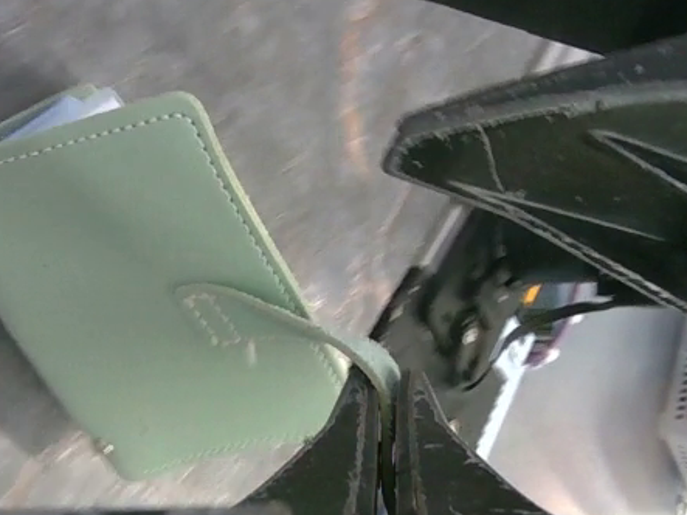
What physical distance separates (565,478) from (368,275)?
0.273 meters

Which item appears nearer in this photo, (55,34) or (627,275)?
(627,275)

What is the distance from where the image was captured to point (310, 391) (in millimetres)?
177

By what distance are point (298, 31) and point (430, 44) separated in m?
0.106

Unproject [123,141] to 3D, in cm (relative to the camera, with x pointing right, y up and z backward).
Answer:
(-4.5, 2.4, -14.4)

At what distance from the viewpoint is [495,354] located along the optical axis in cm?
41.2

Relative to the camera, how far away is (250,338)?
0.169 meters

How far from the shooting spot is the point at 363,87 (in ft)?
1.129

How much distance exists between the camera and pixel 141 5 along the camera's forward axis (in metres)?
0.255

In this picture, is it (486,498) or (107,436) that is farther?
(107,436)

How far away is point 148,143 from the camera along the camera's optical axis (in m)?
0.144

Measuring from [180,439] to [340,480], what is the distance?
112 mm

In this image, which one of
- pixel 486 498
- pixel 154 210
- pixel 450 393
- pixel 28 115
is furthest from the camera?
pixel 450 393

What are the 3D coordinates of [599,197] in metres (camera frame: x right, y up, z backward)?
(0.050, 0.012, -0.129)

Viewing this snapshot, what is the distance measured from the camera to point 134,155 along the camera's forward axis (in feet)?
0.478

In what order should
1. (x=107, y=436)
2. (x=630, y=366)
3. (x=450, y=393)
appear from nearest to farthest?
(x=107, y=436) → (x=450, y=393) → (x=630, y=366)

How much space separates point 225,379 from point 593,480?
0.457 metres

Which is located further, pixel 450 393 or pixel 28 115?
pixel 450 393

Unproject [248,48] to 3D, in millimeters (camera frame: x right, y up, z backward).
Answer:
(-39, 87, -291)

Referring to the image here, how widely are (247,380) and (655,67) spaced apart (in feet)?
0.394

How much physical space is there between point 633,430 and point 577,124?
22.78 inches

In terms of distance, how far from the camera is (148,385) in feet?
0.580

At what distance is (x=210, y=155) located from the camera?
0.145 metres
